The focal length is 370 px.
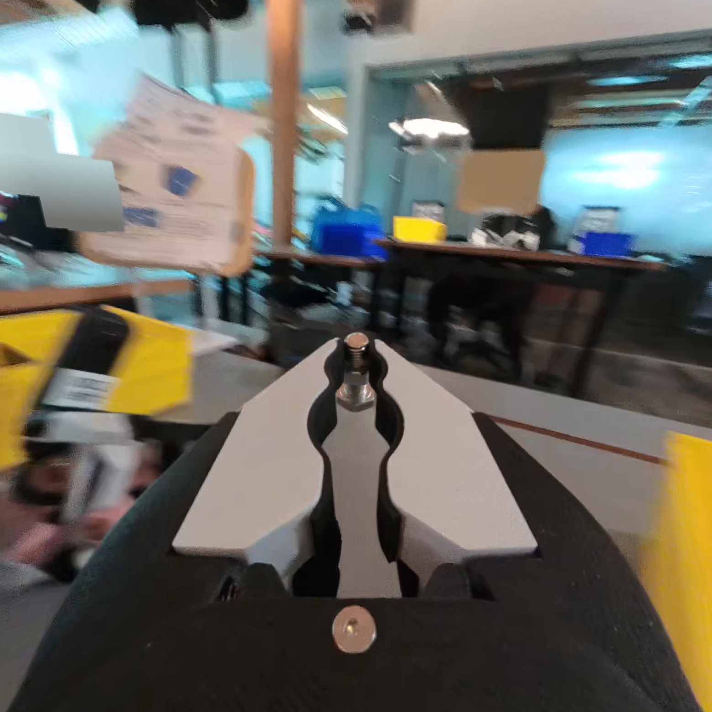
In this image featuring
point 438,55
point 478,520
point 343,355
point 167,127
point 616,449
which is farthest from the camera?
point 438,55

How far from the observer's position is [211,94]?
2091 millimetres

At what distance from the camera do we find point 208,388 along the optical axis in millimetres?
571

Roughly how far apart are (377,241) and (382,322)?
0.693 meters

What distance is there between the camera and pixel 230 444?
85 mm

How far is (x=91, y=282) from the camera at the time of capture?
0.764m

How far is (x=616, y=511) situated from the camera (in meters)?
0.368

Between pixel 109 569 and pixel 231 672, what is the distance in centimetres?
3.0

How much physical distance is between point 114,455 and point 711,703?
30.6 centimetres

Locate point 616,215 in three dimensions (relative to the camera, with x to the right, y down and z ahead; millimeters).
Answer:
(1522, -811, 2194)

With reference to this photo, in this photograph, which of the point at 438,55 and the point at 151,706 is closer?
the point at 151,706

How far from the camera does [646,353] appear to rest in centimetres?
340.8

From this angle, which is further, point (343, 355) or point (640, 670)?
point (343, 355)

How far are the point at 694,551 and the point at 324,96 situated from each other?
4974 millimetres

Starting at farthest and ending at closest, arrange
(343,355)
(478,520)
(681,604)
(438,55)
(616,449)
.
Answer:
(438,55), (616,449), (681,604), (343,355), (478,520)

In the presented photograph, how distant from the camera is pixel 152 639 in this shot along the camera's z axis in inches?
1.87

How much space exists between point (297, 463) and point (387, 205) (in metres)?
4.334

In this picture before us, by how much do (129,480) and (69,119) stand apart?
22.124ft

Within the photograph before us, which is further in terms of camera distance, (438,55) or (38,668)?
(438,55)

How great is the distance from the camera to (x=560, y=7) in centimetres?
303.6

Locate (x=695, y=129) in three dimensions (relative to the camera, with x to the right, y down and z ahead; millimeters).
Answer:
(2625, -1738, 2929)

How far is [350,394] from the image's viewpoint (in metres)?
0.150

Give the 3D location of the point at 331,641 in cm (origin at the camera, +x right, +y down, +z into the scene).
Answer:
(-0.3, 3.9, 4.7)
